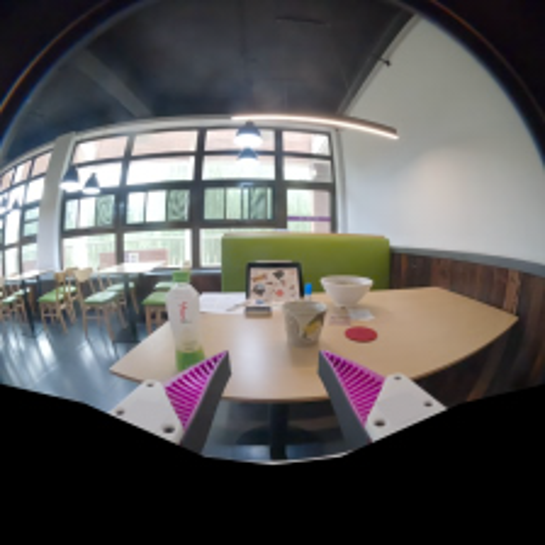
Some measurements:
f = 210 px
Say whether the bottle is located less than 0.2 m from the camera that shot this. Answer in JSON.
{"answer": false}

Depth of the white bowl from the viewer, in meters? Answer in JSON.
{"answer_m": 0.71}

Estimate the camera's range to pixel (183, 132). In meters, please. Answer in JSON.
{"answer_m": 2.95}

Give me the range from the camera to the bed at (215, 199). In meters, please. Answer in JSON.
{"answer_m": null}

